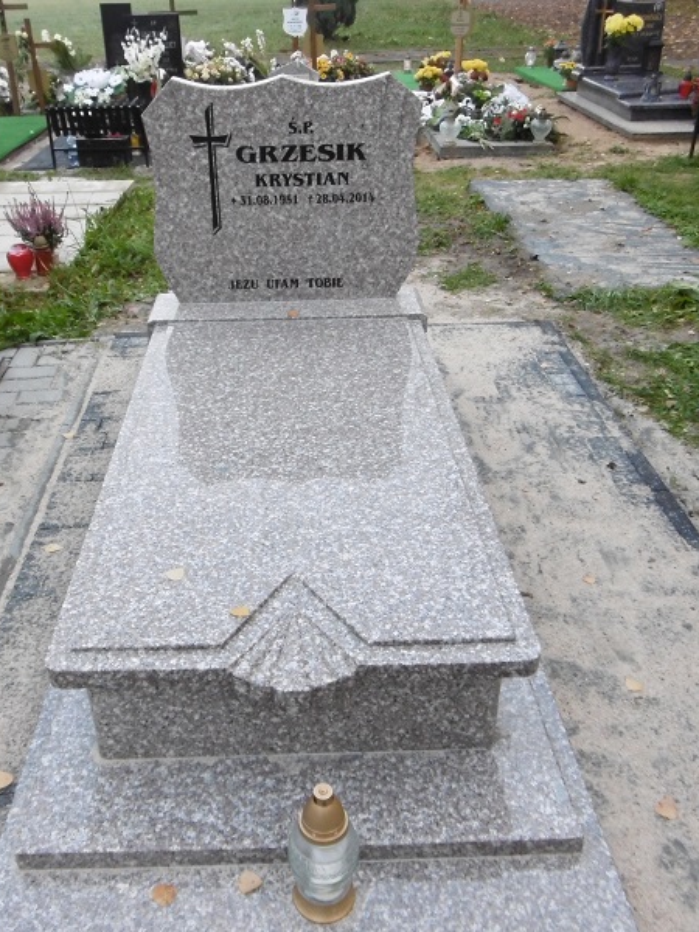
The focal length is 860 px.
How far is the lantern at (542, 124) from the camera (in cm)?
616.2
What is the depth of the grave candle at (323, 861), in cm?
128.0
